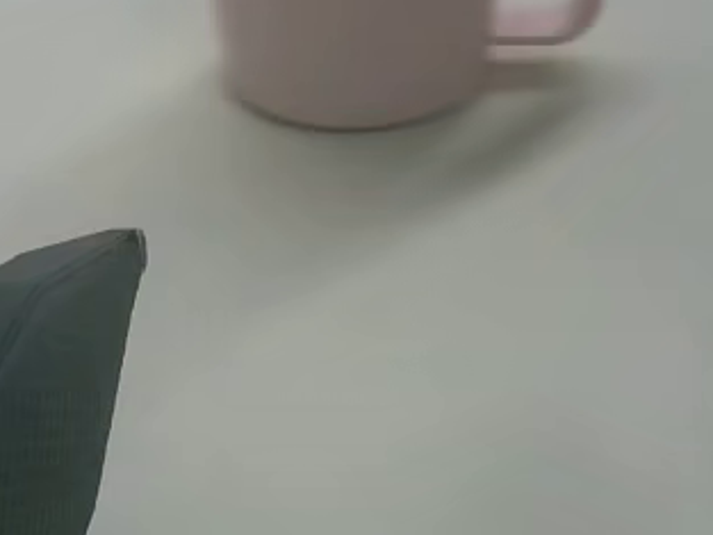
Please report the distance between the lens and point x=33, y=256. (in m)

About 0.088 m.

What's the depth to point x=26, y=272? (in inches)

About 3.2 in.

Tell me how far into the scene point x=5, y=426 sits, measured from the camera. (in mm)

About 68 mm.

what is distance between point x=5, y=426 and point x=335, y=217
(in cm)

About 13.6 cm.

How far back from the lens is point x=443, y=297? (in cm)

About 17.8 cm.

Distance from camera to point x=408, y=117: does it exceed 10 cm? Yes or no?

Yes.

